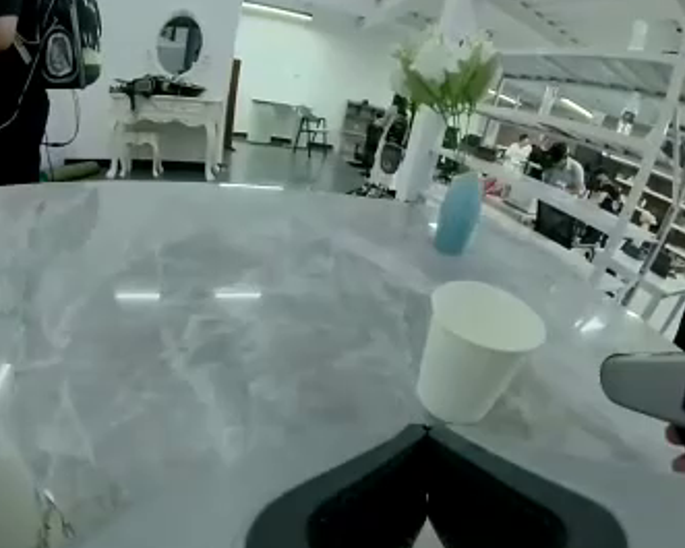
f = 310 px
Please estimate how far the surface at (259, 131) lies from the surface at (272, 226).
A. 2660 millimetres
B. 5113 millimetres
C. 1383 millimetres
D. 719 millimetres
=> B
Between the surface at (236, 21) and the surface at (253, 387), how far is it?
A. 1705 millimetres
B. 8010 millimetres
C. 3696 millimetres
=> C
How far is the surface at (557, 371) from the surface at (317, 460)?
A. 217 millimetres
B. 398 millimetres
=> A
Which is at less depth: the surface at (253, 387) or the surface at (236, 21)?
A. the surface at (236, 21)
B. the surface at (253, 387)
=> B
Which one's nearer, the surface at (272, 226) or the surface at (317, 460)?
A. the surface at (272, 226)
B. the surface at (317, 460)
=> B
